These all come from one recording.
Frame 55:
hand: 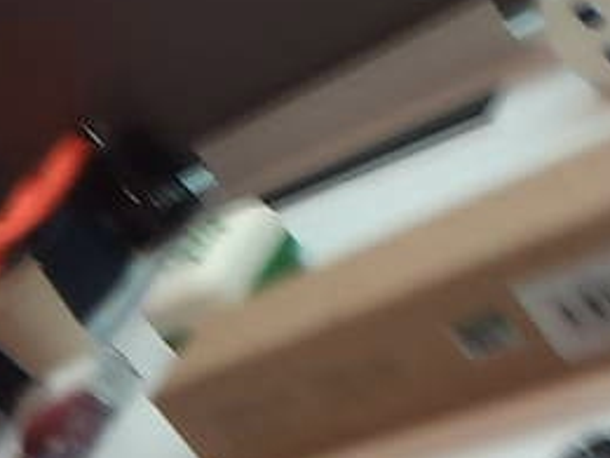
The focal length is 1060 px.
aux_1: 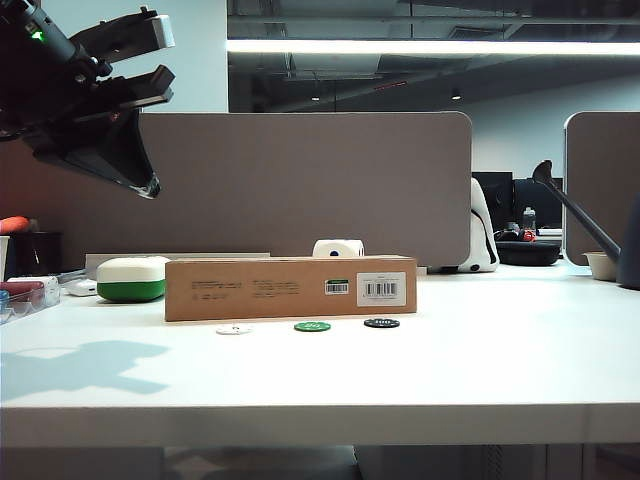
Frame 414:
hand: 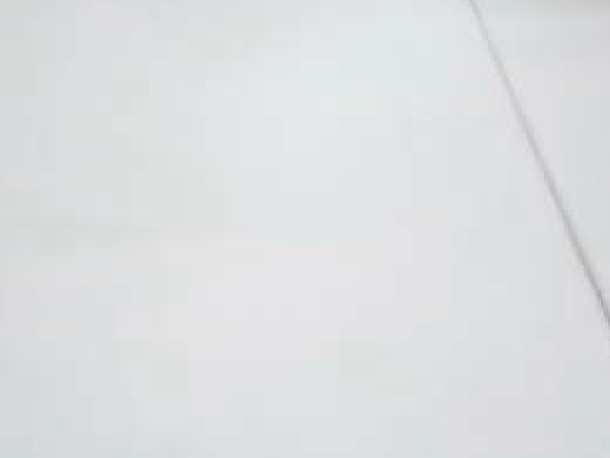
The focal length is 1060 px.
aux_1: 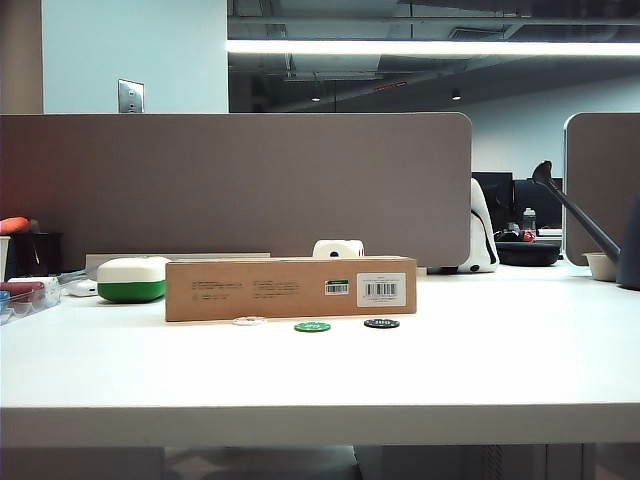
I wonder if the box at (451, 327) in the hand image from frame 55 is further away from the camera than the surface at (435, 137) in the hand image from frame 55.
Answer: no
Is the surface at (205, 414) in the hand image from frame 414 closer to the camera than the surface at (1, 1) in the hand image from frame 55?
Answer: yes
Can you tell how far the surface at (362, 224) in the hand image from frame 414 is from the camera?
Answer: 353 millimetres
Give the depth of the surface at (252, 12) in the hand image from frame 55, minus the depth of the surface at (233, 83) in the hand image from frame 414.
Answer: 534 millimetres
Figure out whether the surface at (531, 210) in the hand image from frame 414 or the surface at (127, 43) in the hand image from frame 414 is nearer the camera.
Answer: the surface at (531, 210) in the hand image from frame 414
